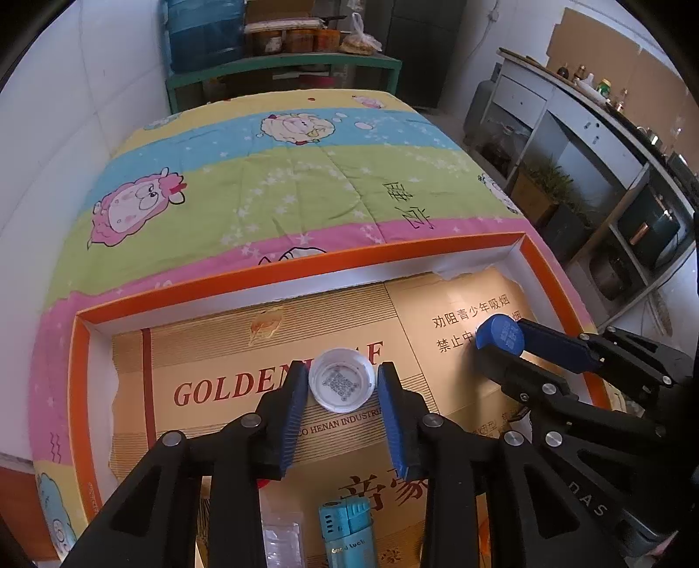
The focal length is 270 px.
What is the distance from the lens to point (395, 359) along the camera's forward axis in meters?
0.139

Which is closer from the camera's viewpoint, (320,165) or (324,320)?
(324,320)

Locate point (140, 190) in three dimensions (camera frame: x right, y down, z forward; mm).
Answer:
(-209, -111, 200)

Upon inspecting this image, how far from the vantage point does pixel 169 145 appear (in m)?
0.248

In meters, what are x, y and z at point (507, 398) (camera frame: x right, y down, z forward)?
(0.096, 0.058, 0.130)

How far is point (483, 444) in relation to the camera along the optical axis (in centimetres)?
6.9

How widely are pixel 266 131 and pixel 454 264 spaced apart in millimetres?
258

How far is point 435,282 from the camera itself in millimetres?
168

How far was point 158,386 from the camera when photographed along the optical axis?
114 mm

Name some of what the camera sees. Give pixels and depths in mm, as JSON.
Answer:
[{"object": "orange tray", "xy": [302, 264], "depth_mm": 130}, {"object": "white cap", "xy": [342, 385], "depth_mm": 121}]

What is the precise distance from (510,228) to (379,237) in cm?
14.2

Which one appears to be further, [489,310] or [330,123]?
[330,123]

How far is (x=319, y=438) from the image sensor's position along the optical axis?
0.113m

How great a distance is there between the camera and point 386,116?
327 mm

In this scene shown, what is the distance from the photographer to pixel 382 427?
119mm

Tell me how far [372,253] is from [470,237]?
67 mm

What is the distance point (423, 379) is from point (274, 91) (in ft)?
5.584

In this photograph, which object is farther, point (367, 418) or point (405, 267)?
point (405, 267)
